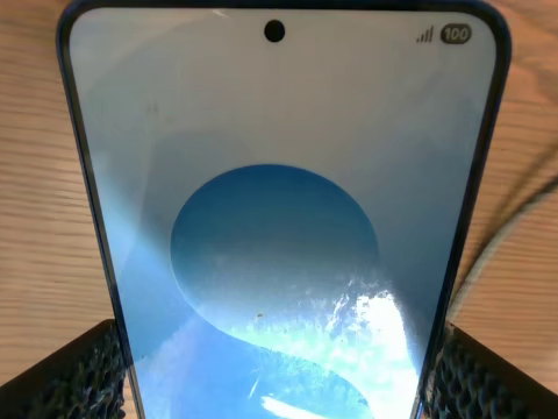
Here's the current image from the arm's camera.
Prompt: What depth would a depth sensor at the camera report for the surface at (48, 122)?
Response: 12.8 cm

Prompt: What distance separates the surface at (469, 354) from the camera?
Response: 7.6 cm

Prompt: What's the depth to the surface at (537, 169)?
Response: 17.1 cm

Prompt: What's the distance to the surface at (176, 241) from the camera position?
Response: 7.5 cm

